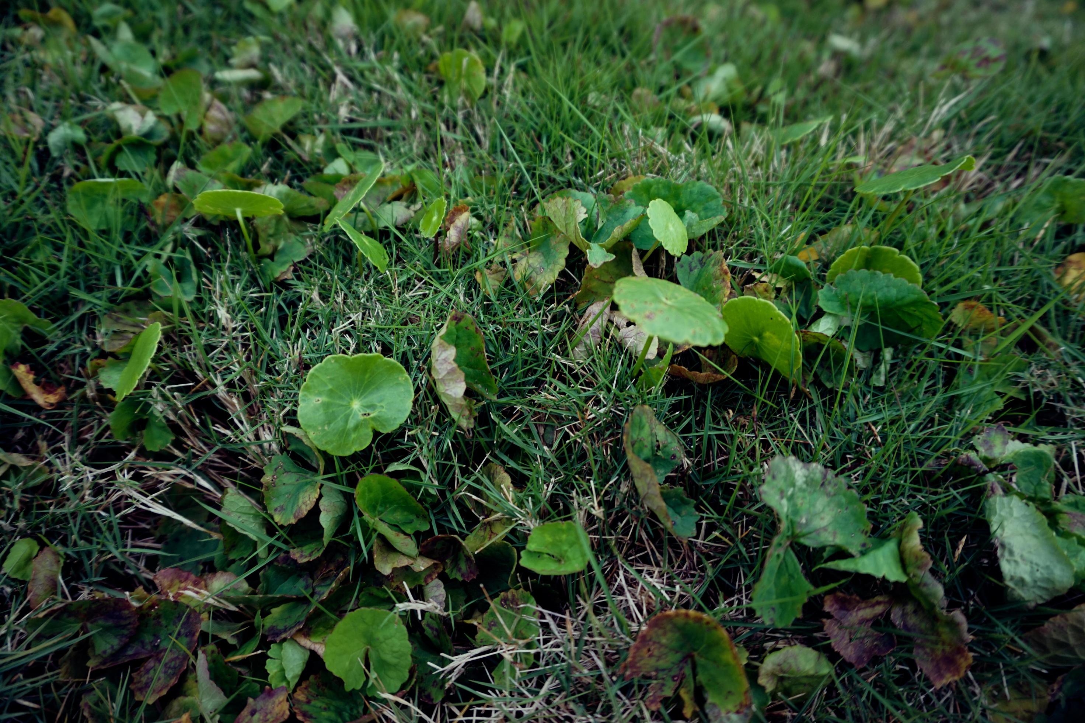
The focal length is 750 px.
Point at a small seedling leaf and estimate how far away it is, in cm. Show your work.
Location: (557, 549)
Edge pixels: (520, 555), (590, 543)
Size in the image = √((590 - 520)² + (555 - 543)²) = 71 px
Physical size ≈ 2.7 cm
Distance from the camera = focal length × physical size / size in the image = 750 × 2.7 / 71 = 28.5 cm
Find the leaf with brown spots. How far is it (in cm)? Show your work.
Location: (651, 459)
Edge pixels: (641, 405), (672, 533)
Size in the image = √((672 - 641)² + (533 - 405)²) = 132 px
Physical size ≈ 5.1 cm
Distance from the camera = focal length × physical size / size in the image = 750 × 5.1 / 132 = 29.0 cm
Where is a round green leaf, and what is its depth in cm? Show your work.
Location: (691, 658)
Edge pixels: (638, 633), (750, 697)
Size in the image = √((750 - 638)² + (697 - 633)²) = 129 px
Physical size ≈ 4.5 cm
Distance from the camera = focal length × physical size / size in the image = 750 × 4.5 / 129 = 26.2 cm
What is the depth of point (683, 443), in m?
0.303
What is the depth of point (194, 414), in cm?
31.7
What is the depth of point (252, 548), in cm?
30.3
